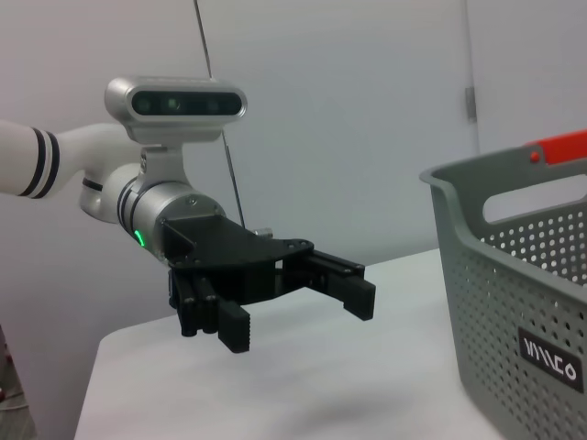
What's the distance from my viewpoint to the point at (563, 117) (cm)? 67.0
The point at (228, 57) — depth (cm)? 75.5
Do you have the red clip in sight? Yes.
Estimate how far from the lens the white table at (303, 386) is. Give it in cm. 53.6
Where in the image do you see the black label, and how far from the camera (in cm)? (550, 360), 32.9 centimeters
